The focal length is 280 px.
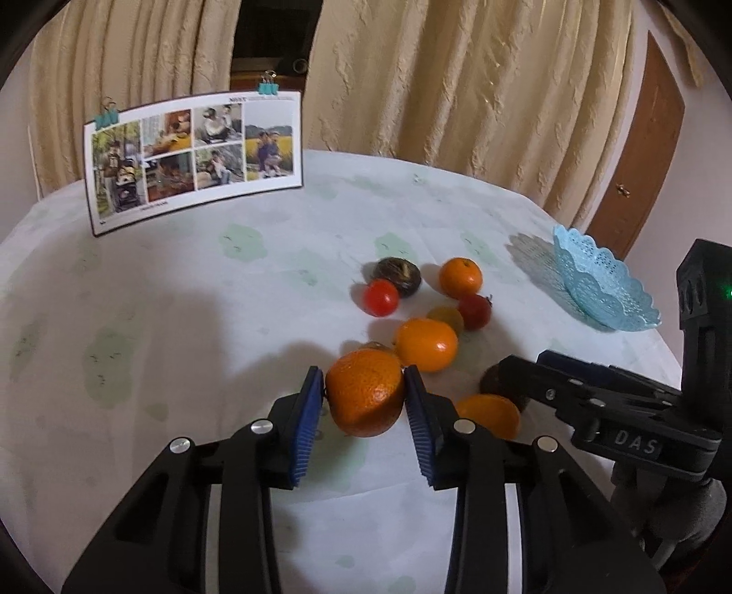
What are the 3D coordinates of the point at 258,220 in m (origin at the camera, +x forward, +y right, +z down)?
(0.283, -0.113, -0.088)

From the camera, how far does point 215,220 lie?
270mm

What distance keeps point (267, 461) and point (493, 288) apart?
271 mm

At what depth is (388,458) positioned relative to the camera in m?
0.135

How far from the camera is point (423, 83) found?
0.557 metres

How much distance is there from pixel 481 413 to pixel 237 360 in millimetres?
146

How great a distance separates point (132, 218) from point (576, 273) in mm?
524

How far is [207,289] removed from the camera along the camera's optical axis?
197mm

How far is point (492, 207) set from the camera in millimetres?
470

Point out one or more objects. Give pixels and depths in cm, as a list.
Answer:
- orange [365,399]: 10.4 cm

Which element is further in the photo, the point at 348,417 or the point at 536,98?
the point at 536,98

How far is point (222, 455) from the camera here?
0.065 m

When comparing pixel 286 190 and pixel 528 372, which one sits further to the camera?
pixel 286 190

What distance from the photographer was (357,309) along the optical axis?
0.213 metres

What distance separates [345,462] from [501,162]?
3.243ft

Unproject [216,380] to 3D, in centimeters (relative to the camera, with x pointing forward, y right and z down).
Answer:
(14.7, -8.8, 4.7)

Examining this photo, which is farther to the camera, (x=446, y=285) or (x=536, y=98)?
(x=536, y=98)

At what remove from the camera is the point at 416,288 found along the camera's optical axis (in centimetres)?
22.7
